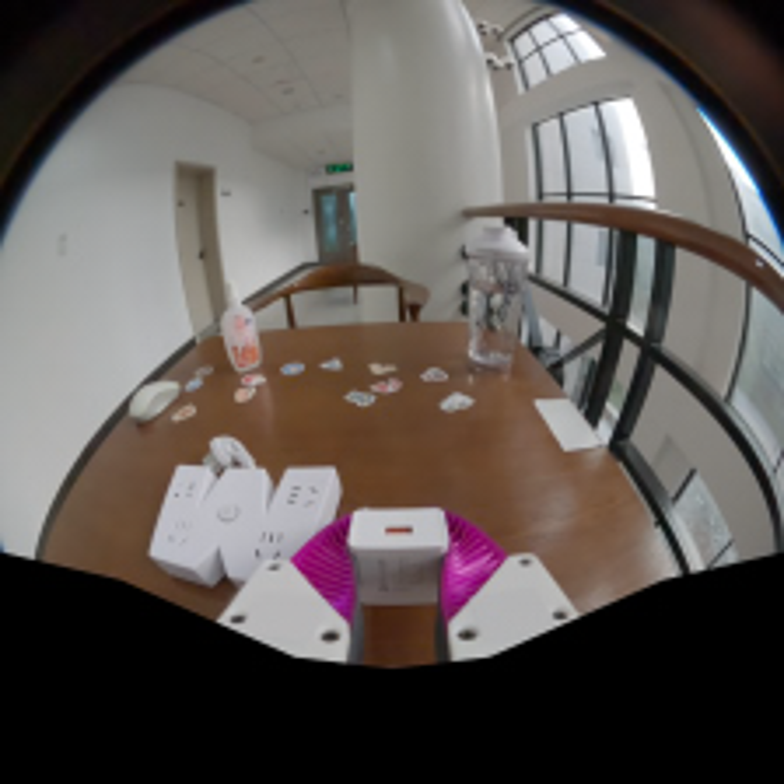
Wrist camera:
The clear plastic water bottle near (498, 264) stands 7.8 inches high.
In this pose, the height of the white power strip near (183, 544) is 1.3 inches.
